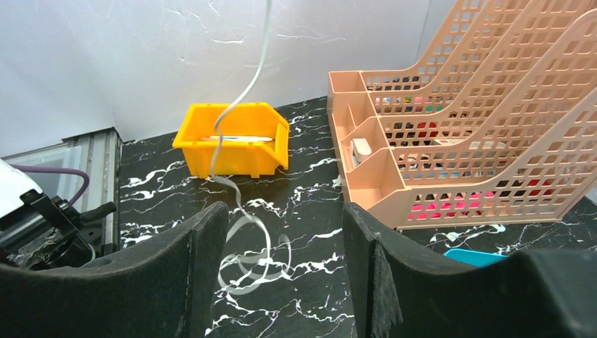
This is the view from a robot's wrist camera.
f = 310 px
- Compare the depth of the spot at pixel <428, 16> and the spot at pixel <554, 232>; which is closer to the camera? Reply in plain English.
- Looking at the spot at pixel <428, 16> and the spot at pixel <554, 232>, what sits nearer the lens is the spot at pixel <554, 232>.
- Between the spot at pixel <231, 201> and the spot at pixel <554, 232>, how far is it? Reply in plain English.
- The segment joining the spot at pixel <554, 232> and the spot at pixel <231, 201> has a length of 489 millimeters.
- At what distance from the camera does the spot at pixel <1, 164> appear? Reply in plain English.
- The camera is separated from the spot at pixel <1, 164> by 287 millimeters.
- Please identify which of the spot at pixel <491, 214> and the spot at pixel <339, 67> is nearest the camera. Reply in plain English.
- Of the spot at pixel <491, 214> and the spot at pixel <339, 67>, the camera is closer to the spot at pixel <491, 214>.
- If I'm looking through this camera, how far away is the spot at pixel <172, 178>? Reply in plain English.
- The picture puts the spot at pixel <172, 178> at a depth of 531 millimeters.
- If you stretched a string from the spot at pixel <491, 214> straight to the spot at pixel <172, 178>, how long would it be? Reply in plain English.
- The segment joining the spot at pixel <491, 214> and the spot at pixel <172, 178> has a length of 511 millimeters.
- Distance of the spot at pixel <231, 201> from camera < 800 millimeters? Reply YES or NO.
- YES
